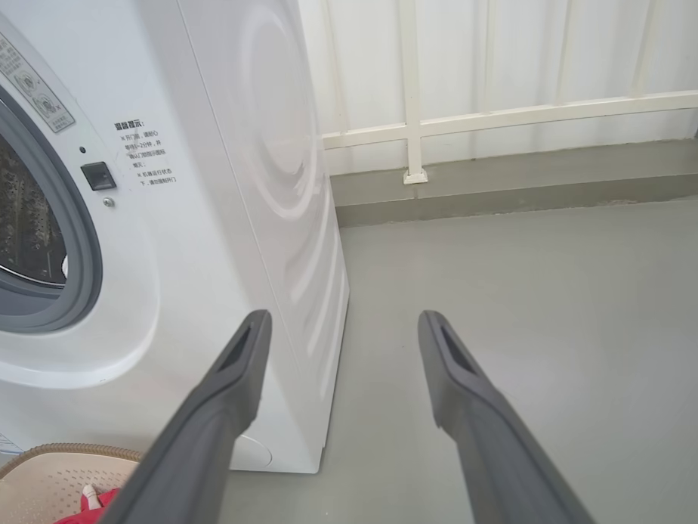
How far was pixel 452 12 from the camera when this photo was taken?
1.061m

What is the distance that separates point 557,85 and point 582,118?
12.0 centimetres

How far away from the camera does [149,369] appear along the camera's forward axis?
398 millimetres

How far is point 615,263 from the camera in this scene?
2.759ft

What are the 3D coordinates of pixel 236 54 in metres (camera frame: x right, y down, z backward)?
(-0.103, -0.189, -0.348)

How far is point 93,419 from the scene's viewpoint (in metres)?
0.478

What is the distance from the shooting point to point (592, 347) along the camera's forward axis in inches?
25.83

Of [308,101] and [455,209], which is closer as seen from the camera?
[308,101]

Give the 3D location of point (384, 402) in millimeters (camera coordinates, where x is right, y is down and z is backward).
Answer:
(62, 242, -621)

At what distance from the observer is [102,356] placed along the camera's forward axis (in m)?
0.423

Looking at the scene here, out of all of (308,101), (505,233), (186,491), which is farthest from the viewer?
(505,233)

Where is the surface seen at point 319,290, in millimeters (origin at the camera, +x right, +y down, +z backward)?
(-47, 47, -594)

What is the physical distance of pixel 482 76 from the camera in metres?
1.129

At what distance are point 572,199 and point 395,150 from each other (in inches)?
21.71

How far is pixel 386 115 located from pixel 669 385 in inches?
39.42

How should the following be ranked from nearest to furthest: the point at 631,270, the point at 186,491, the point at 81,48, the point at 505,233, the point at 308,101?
the point at 186,491 < the point at 81,48 < the point at 308,101 < the point at 631,270 < the point at 505,233

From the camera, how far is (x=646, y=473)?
0.464 m

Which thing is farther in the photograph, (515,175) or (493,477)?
(515,175)

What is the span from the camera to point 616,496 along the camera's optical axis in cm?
44.7

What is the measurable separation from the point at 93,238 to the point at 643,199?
4.145 feet

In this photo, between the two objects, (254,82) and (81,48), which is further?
(254,82)

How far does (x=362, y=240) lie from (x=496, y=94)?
582 mm

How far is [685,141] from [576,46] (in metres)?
0.471
